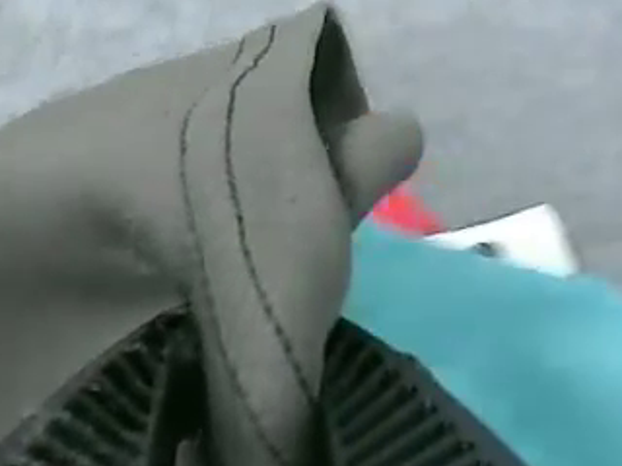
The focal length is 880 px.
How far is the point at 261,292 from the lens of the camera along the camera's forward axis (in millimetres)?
117

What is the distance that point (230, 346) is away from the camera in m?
0.12

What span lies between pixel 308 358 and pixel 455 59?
0.22m

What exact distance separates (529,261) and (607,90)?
0.258ft

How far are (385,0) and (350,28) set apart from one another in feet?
0.06

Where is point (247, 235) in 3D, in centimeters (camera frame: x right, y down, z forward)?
(-0.9, 0.0, 12.0)

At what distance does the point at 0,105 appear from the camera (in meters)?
0.29

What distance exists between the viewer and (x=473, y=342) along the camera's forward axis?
265 millimetres

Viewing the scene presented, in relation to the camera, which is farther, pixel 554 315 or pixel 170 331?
pixel 554 315

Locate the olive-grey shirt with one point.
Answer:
[55, 253]

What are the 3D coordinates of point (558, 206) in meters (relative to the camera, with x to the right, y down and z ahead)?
(0.083, -0.009, 0.295)

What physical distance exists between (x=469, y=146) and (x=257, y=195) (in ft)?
0.63

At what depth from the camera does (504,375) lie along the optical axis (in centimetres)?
26.2

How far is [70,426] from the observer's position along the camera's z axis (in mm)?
101

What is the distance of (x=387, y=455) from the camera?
0.328 feet

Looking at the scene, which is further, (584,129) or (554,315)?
(584,129)

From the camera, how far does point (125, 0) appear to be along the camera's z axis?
0.31m

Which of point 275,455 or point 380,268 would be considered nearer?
point 275,455
